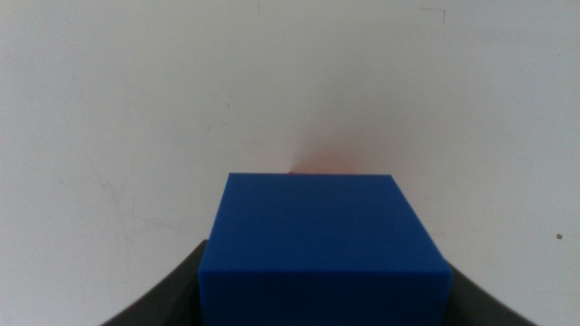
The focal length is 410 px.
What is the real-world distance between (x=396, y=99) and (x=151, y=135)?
0.459 ft

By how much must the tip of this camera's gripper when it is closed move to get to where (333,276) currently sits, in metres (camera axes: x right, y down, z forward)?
(0.004, -0.004, -0.018)

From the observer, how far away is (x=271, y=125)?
232mm

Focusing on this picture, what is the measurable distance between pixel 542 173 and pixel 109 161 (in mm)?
245

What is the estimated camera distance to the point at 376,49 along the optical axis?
228 mm

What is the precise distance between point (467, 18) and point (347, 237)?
172mm

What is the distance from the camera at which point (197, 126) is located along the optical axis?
233mm

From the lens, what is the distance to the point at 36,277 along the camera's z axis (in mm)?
242

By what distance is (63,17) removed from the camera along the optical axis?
229mm

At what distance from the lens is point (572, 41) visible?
22.3 centimetres

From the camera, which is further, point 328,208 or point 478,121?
point 478,121

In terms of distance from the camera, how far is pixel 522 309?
9.29 inches

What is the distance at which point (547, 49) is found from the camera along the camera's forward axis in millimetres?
225

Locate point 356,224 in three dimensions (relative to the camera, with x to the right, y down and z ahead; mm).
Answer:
(19, 18, 117)

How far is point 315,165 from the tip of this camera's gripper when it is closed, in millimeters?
119

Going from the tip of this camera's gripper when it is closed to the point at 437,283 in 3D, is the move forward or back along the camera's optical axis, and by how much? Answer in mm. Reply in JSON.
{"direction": "back", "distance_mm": 27}

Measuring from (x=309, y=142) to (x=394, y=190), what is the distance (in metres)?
0.10

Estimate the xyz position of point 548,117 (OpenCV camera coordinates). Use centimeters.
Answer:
(14.3, -2.5, 22.8)

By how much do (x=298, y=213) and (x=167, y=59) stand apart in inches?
5.87

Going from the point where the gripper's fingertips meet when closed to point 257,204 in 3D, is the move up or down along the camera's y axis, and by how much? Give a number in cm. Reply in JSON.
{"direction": "up", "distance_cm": 1.9}

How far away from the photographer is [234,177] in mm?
138

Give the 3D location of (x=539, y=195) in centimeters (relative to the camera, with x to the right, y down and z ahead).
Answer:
(14.0, 1.9, 23.1)

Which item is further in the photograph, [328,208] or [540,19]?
[540,19]

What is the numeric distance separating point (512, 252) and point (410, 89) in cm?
11.0
